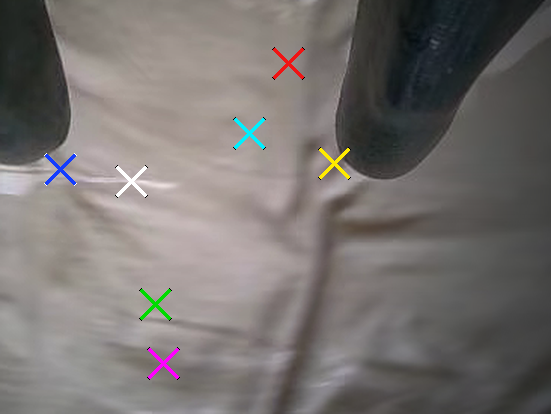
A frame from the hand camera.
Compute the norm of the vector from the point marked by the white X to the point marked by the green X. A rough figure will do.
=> approx. 7 cm
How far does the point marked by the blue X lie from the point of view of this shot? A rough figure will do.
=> approx. 30 cm
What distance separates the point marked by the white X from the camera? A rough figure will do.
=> approx. 31 cm
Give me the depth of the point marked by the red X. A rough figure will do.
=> approx. 29 cm
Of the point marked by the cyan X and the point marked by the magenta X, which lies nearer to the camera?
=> the point marked by the cyan X
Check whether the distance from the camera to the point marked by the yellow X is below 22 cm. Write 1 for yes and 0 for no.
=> 0
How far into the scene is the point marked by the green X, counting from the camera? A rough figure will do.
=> approx. 33 cm
